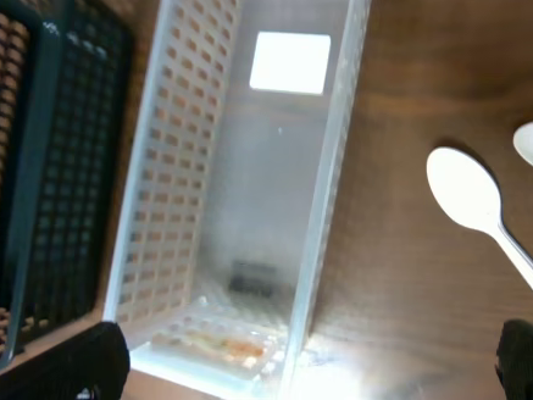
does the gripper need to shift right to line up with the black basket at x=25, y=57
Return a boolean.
false
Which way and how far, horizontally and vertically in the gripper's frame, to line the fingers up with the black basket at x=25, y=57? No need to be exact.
left by 25 centimetres / up by 5 centimetres
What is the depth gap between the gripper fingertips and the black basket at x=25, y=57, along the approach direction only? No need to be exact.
approximately 30 centimetres
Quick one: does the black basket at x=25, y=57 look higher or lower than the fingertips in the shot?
higher
